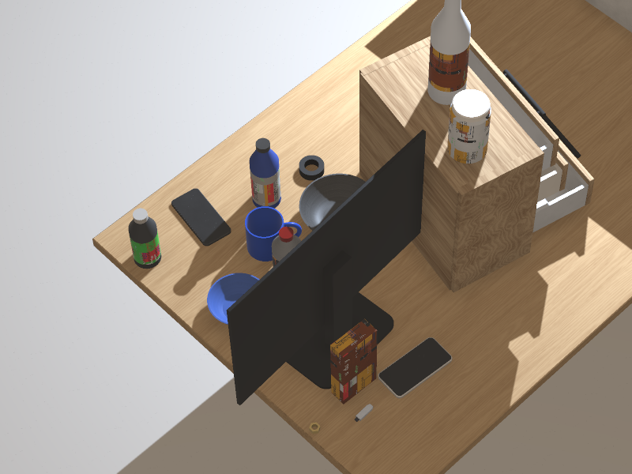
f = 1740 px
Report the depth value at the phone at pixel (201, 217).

3.7 meters

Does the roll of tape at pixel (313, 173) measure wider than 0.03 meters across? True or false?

true

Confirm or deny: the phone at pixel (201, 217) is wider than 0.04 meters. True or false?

true

